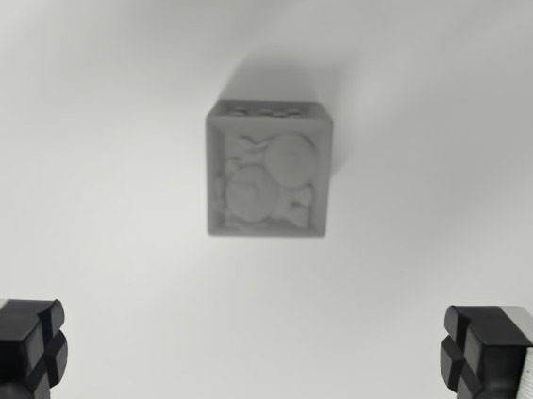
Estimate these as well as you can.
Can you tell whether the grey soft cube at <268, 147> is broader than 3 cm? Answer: Yes
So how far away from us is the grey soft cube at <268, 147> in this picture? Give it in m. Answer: 0.206 m
